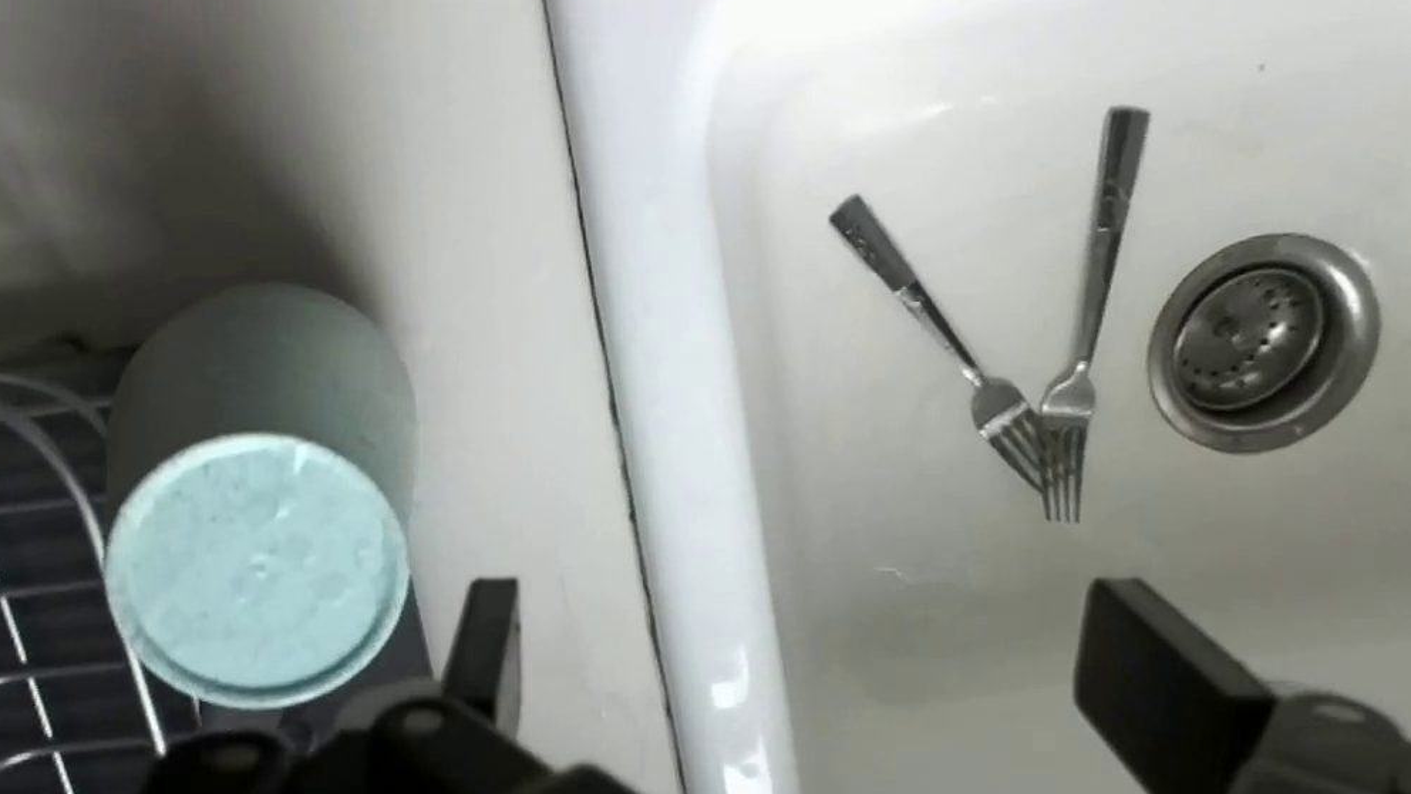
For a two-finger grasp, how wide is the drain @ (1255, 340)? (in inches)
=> I'd say 4.5 inches.
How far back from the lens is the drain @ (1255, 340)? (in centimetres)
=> Estimated at 54.9 centimetres.
